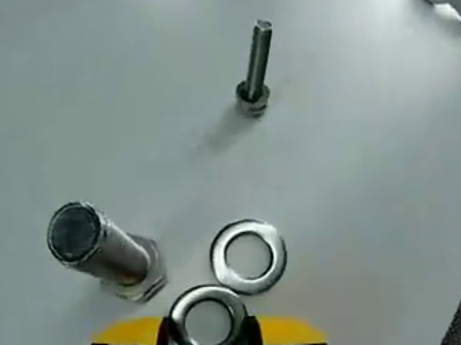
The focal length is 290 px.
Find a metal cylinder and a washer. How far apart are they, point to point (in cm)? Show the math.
Metal cylinder: pixel (262, 31), depth ~ 11.8 cm
Washer: pixel (247, 286), depth ~ 13.0 cm
Offset across the image ~ 11.7 cm
Depth offset = 13.0 - 11.8 = 1.2 cm
Distance = sqrt(offset across the image**2 + depth offset**2) = sqrt(11.7**2 + 1.2**2) = 11.8 cm
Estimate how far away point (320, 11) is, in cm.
22.2
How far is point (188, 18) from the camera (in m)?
0.215
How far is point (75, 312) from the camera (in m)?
0.126
